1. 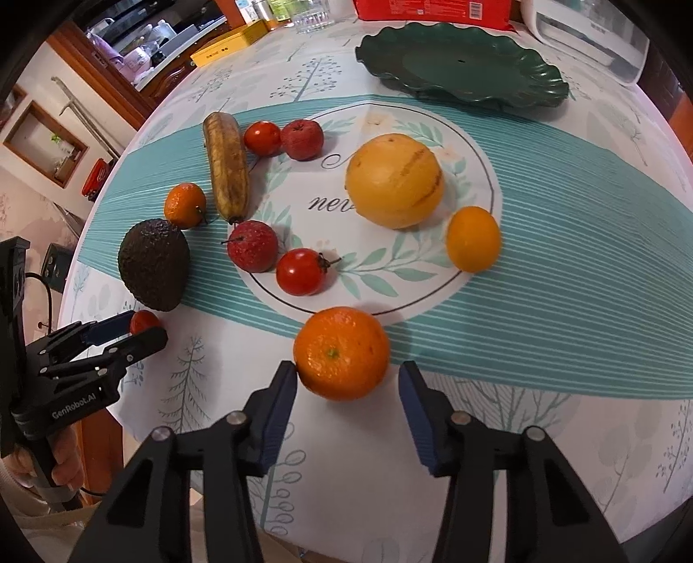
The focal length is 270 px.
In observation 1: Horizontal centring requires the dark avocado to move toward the right.
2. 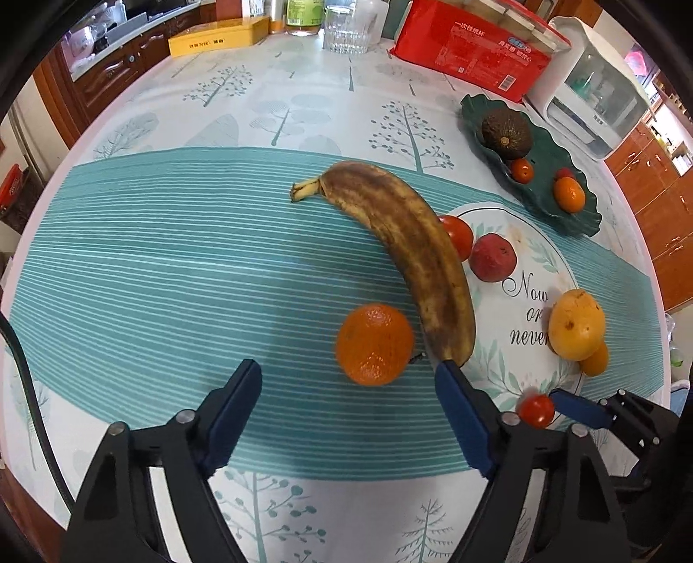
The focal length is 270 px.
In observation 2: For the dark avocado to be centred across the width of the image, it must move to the left.
